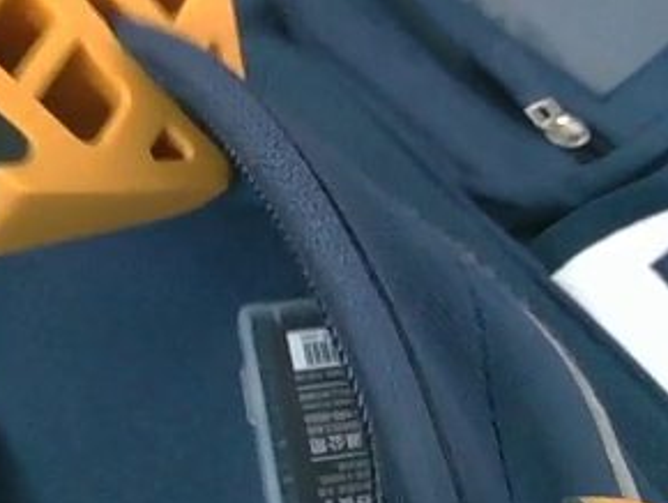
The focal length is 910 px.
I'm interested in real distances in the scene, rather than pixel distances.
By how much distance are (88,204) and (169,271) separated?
122mm

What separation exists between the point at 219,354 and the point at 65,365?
38 mm

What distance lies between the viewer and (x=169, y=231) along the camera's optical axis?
0.783 ft

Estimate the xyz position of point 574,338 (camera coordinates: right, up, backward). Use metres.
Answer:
(0.061, -0.022, -0.238)

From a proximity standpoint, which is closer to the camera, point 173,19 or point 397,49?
point 173,19

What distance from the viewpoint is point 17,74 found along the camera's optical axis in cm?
10.2

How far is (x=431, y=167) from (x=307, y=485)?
10.5 centimetres

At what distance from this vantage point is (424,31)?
0.31m

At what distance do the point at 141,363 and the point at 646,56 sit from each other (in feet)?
0.63

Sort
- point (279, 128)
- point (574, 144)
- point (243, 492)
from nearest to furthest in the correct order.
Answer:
point (279, 128) < point (243, 492) < point (574, 144)

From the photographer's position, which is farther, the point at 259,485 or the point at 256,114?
the point at 259,485

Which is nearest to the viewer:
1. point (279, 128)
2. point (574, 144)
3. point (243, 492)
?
point (279, 128)

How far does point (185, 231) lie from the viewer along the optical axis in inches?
9.41

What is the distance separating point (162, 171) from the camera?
0.12 m

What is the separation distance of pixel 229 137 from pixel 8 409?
0.452 feet

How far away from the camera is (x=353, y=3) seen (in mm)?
312

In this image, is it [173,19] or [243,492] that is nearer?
[173,19]

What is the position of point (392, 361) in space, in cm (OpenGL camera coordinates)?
(0.6, -1.1, -8.9)

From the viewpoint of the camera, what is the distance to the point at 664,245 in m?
0.25

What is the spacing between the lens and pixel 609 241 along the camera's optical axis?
0.832ft

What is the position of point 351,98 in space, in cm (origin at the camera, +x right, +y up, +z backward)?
(0.5, 4.8, -28.6)

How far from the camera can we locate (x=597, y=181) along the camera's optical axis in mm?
271

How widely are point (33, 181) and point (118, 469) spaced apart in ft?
0.40
